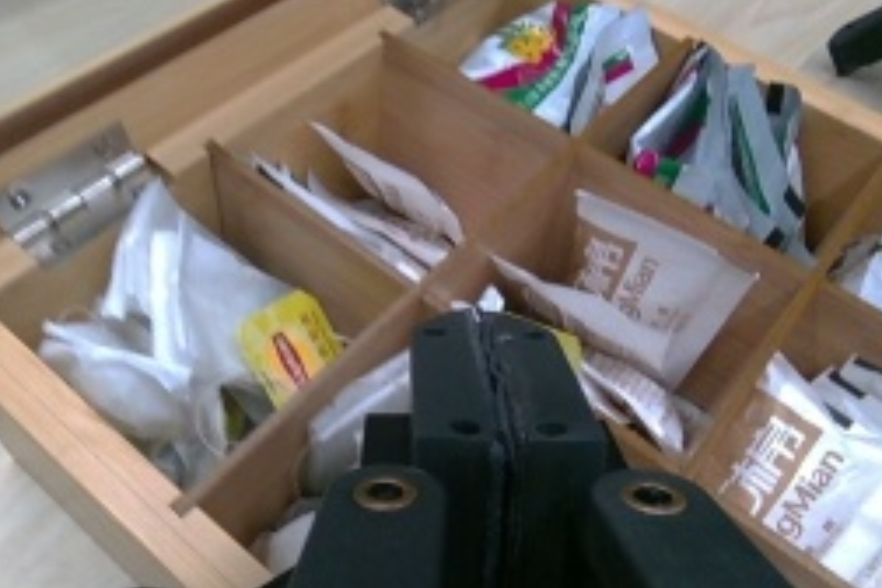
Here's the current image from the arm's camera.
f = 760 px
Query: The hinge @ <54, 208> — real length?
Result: Approx. 3.6 cm.
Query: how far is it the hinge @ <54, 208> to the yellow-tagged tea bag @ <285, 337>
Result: Approx. 6.4 cm.
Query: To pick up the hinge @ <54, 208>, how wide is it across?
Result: Approx. 1.9 cm.
